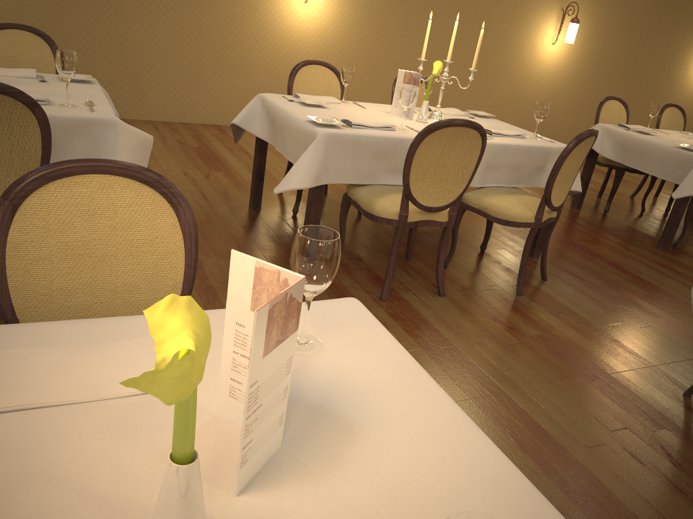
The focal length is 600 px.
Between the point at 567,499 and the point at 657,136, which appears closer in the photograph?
the point at 567,499

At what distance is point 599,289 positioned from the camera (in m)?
3.67

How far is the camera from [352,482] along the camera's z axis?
823mm

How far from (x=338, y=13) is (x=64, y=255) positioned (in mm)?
5550

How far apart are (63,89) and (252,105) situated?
43.7 inches

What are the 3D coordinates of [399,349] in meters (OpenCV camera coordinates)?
(0.10, 0.18, 1.17)

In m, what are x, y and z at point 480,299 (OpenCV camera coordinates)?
(0.73, 0.22, 3.27)

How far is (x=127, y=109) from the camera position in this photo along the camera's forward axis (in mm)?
5719

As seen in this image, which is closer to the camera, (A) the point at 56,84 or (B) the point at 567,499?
(B) the point at 567,499

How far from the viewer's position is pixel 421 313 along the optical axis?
2991mm

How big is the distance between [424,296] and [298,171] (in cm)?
95

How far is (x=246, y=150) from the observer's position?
5389mm

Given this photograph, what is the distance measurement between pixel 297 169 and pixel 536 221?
134 centimetres

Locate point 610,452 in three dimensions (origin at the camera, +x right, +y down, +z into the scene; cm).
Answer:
(97, 71, 221)

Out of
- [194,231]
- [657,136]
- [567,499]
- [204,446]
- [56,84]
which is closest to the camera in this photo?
[204,446]

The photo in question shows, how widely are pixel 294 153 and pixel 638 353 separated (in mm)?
2024

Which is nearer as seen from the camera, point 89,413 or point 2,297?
point 89,413

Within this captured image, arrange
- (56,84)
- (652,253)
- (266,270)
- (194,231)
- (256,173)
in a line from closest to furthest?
(266,270) → (194,231) → (56,84) → (256,173) → (652,253)

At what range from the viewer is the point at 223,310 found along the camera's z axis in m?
1.20

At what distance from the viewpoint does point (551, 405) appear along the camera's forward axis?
2429 millimetres

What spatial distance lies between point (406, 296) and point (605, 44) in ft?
21.1

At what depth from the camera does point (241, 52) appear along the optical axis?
234 inches

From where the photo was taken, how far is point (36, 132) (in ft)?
6.73
